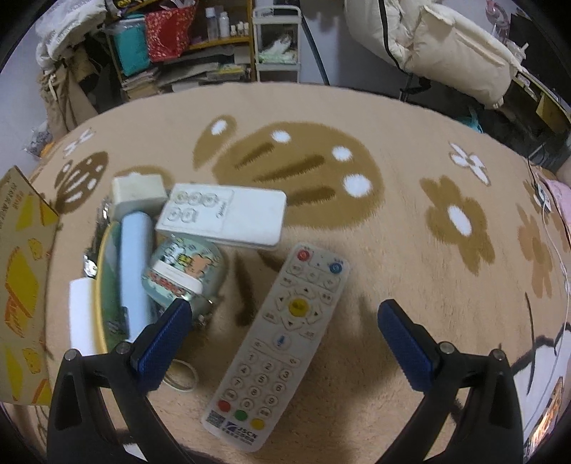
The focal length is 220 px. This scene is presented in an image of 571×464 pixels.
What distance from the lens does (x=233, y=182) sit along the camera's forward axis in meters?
0.20

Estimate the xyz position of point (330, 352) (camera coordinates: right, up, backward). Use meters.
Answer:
(0.031, -0.076, -0.129)

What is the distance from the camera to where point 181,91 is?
32.1 centimetres

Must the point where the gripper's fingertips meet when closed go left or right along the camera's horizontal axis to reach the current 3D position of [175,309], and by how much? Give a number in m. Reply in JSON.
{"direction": "left", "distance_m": 0.052}

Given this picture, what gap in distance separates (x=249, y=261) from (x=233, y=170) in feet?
0.32

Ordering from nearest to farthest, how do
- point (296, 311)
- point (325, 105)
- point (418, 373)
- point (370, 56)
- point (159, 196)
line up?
point (418, 373), point (296, 311), point (159, 196), point (325, 105), point (370, 56)

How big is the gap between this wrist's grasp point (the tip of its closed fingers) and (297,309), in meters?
0.01

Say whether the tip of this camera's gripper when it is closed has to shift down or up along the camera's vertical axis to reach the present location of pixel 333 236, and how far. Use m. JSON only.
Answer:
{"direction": "up", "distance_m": 0.037}

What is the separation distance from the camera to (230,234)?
161mm

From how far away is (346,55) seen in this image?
0.87 metres

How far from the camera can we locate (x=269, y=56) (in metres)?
0.70

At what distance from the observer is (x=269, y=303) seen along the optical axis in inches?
5.22

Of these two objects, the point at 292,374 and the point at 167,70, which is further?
the point at 167,70

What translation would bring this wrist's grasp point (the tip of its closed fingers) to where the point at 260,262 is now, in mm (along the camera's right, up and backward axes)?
(-19, 17, -34)

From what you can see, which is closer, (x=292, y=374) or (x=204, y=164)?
(x=292, y=374)

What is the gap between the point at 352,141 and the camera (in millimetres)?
229

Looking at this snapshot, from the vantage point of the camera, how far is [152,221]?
0.569 feet

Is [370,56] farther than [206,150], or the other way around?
[370,56]

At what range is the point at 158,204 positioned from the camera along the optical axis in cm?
17.0

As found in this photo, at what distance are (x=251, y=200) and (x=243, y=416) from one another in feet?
0.51

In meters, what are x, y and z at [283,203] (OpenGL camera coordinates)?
(0.000, 0.026, -0.172)

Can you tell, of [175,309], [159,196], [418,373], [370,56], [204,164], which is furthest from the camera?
[370,56]

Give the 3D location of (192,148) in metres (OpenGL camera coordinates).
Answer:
(-0.105, 0.102, -0.225)

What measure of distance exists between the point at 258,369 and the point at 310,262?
77 millimetres

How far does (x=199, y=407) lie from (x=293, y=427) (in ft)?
0.21

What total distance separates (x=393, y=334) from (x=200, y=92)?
1.405 ft

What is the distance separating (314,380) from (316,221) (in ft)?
0.39
